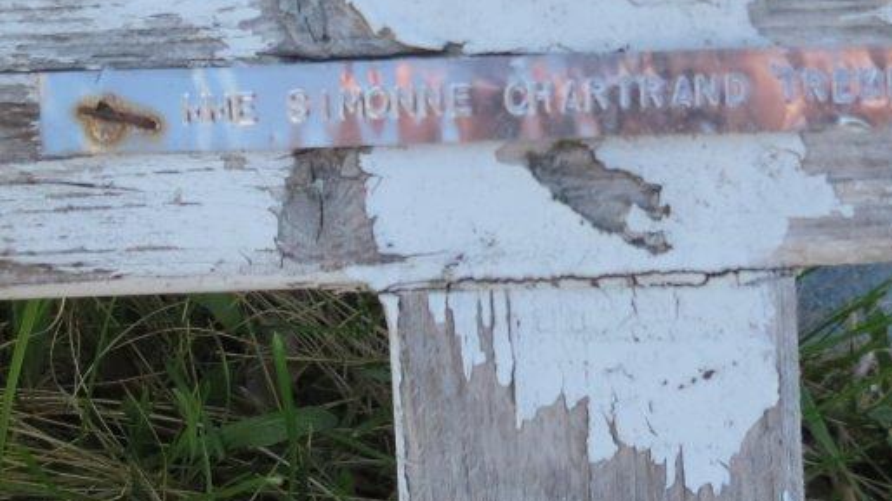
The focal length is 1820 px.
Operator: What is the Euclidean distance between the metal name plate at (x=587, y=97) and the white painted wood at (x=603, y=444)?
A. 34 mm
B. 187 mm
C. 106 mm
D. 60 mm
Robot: D
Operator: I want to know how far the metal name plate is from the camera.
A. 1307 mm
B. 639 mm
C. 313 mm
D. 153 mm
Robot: C
